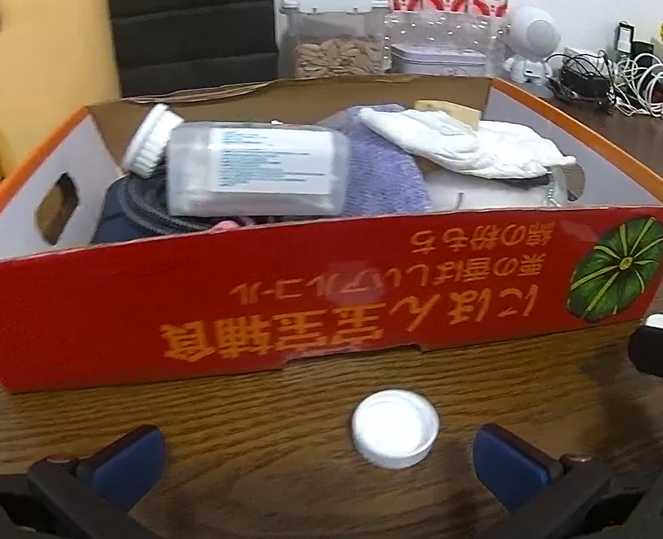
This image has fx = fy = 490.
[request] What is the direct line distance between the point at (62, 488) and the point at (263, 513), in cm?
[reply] About 8.5 cm.
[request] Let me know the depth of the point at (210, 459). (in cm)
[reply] About 16.0 cm.
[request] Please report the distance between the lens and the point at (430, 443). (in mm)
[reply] About 156 mm.
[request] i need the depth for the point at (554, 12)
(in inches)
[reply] About 24.3 in.
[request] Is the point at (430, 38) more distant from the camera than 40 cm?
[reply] Yes.
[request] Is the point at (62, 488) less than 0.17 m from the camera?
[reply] Yes.
